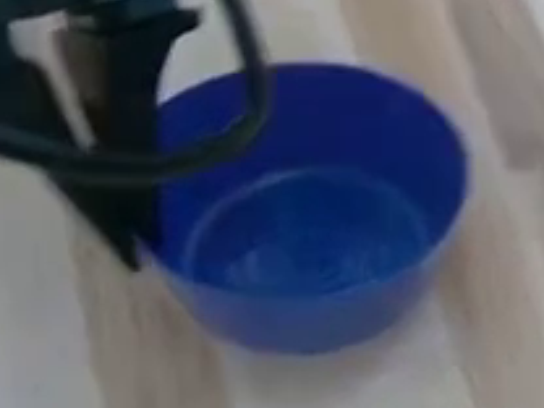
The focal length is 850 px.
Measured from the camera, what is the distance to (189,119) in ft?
1.081

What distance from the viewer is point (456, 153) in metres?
0.309

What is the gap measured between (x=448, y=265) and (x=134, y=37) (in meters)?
0.143

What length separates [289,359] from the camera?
1.077 ft

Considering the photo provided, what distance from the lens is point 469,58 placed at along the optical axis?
1.174ft

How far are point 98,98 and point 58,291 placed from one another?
0.124 m

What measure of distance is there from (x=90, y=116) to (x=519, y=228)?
0.520 ft

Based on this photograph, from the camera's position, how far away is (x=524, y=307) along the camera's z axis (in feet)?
1.020

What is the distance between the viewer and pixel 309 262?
1.113ft

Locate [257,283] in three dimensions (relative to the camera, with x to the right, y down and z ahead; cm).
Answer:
(-0.4, 3.1, 34.0)

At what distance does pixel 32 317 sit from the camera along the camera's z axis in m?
0.362

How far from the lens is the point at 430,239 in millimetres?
320

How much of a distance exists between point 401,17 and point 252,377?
0.165 metres

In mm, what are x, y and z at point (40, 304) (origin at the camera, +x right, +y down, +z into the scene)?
(-87, 41, 363)

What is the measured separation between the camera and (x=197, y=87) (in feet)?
1.081

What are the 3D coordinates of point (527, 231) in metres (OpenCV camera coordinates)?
(0.099, 0.010, 0.322)

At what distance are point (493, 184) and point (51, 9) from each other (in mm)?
184
